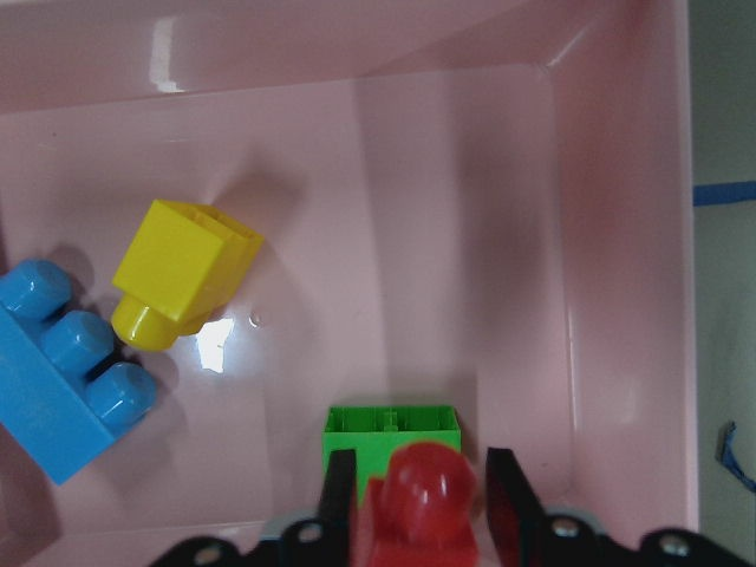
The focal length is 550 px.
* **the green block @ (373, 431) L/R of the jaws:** left
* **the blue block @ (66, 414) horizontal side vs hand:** left
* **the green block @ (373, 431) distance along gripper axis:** 9.9 centimetres
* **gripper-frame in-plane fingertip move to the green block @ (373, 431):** 1.5 centimetres to the left, then 2.4 centimetres down
